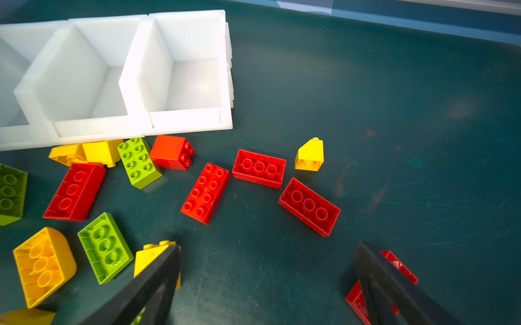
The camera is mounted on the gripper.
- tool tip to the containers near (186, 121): 21 cm
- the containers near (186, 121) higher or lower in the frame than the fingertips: higher
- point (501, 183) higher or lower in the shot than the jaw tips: higher
